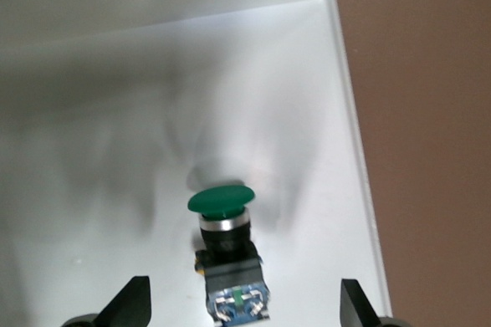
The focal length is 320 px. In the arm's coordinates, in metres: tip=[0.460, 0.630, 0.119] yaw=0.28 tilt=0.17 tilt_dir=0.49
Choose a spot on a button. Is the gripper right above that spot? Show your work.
Button: at (227, 254)
Going straight down, the gripper lands at: (244, 270)
Gap right in the picture ≈ -0.009 m
Gap up in the picture ≈ 0.009 m
Picture right, in the arm's axes = (cos(yaw), sin(yaw)) = (cos(0.28), sin(0.28)) = (0.961, 0.276)
Picture up, in the arm's axes = (-sin(yaw), cos(yaw)) = (-0.276, 0.961)
Move = gap right · picture right + gap up · picture up = -0.009 · (0.961, 0.276) + 0.009 · (-0.276, 0.961) = (-0.011, 0.006) m
Target = tip + move = (0.460, 0.630) + (-0.011, 0.006) = (0.449, 0.636) m
Length of the move = √((-0.011)² + 0.006²) = 0.013 m
Lined up (within 0.02 m)? 0.013 < 0.02, so yes
